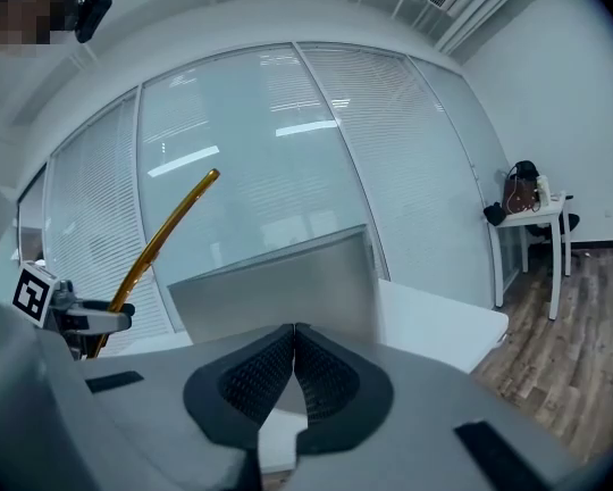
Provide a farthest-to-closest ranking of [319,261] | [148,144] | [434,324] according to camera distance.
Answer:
[148,144], [434,324], [319,261]

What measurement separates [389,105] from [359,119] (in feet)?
1.072

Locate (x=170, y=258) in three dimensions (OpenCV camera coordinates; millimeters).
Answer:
(-606, 65, 645)

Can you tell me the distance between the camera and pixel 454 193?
3.110 ft

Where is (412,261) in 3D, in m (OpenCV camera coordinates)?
(0.578, 0.094, 0.861)

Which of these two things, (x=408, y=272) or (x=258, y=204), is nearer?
(x=258, y=204)

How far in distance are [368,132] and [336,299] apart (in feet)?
3.295

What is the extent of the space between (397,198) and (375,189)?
0.148m

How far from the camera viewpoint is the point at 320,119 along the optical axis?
0.773 m

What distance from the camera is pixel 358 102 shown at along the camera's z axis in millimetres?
822

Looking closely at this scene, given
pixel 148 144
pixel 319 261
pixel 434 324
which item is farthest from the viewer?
pixel 148 144

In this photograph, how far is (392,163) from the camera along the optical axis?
849 mm

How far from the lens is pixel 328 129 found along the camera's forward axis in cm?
78.0

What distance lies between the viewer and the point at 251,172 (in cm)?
71.1

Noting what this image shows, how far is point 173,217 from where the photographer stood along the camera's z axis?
25.0cm

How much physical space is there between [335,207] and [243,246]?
0.449 meters

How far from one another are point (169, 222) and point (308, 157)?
2.242 ft

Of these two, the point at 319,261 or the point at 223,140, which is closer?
the point at 319,261

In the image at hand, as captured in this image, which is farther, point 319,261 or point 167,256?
point 167,256

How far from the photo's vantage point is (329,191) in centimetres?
77.6

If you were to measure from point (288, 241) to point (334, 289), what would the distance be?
59.4 cm

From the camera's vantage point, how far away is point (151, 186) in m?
0.624

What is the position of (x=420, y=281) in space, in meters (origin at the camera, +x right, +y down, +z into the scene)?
(0.642, 0.206, 0.872)
